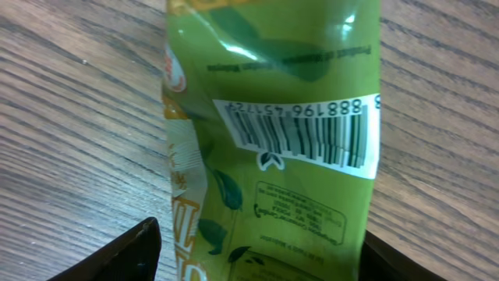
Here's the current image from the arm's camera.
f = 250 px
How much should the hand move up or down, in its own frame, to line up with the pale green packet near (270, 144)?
3.9cm up
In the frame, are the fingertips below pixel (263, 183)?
yes
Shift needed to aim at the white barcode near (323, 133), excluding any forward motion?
2.0cm right / 4.5cm up
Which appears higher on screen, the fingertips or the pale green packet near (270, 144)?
the pale green packet near (270, 144)
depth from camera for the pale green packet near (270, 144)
~7.4cm
